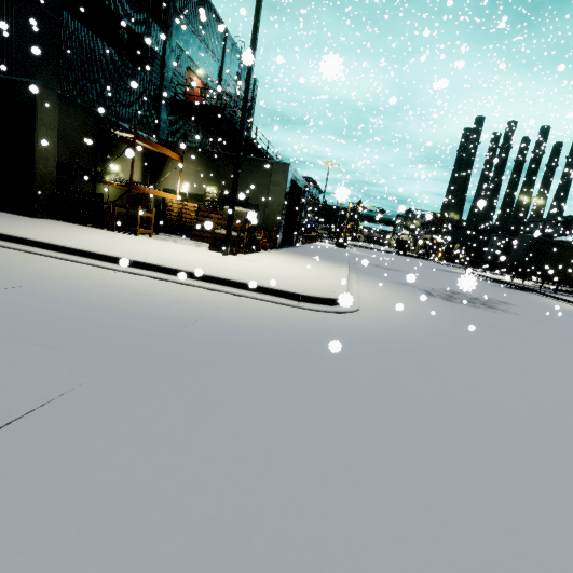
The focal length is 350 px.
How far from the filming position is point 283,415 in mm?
3225

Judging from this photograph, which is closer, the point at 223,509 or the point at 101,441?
the point at 223,509

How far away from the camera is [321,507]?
2186 millimetres

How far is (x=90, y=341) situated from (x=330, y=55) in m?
3.90

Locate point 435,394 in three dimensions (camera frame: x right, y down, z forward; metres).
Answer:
(1.92, 1.39, 4.27)

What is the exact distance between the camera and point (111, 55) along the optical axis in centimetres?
1688

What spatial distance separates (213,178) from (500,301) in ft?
56.3

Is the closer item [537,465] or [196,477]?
[196,477]

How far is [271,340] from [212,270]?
451 centimetres

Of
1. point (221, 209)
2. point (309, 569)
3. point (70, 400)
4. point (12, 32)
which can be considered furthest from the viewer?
point (221, 209)

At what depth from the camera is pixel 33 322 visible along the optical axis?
4540 millimetres

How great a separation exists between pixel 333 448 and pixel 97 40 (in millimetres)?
19722

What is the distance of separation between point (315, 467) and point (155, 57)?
23449 mm

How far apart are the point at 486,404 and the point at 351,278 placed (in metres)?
10.3

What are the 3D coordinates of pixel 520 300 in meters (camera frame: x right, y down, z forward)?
(13.46, 0.83, 19.06)

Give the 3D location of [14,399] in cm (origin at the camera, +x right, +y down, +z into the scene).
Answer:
(-217, 92, 286)

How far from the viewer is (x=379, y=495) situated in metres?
2.37

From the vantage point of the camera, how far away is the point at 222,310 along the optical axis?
659 cm

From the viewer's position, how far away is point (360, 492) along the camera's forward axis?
93.4 inches

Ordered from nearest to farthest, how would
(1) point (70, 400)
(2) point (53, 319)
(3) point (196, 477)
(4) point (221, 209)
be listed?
(3) point (196, 477) < (1) point (70, 400) < (2) point (53, 319) < (4) point (221, 209)

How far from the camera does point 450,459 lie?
2945 mm

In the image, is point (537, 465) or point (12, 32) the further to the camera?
point (12, 32)

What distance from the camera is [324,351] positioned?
5.19 metres
